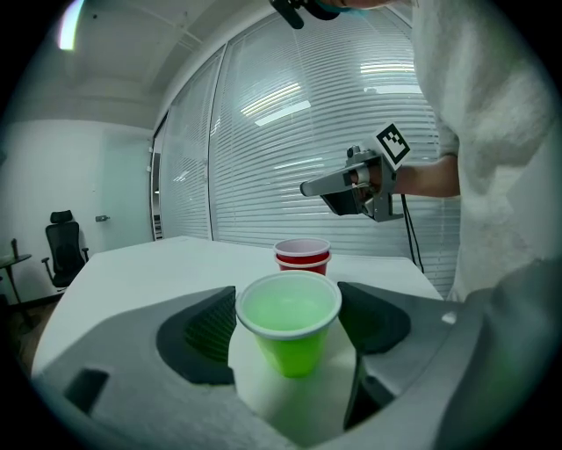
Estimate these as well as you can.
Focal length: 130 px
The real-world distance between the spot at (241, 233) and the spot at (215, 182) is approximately 12.1 in.
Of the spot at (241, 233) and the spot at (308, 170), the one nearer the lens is the spot at (308, 170).
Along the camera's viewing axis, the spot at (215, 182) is 24.1 in out.
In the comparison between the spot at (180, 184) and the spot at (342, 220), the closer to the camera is the spot at (342, 220).
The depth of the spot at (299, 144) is 16.2 in.
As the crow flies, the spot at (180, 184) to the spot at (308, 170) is 37.5 in.
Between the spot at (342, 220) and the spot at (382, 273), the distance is 7.4 in.
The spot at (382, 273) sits 10.2 in from the camera.
